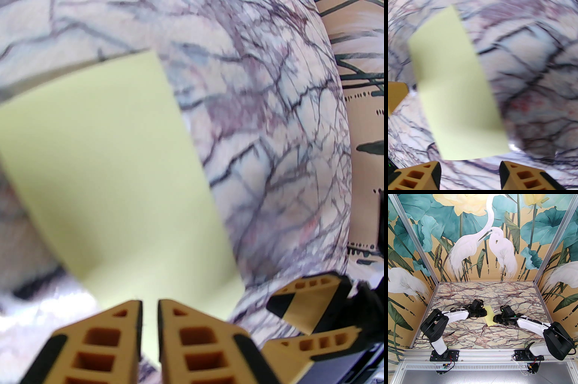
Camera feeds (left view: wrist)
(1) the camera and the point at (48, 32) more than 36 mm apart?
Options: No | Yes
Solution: Yes
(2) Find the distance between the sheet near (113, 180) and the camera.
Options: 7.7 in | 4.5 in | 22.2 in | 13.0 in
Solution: 4.5 in
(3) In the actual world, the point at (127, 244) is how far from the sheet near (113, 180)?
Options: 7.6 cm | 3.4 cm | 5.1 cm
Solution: 3.4 cm
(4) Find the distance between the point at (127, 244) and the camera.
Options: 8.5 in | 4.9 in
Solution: 4.9 in
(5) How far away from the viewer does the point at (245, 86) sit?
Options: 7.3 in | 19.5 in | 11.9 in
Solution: 7.3 in
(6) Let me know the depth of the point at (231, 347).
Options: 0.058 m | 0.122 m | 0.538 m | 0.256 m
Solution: 0.058 m
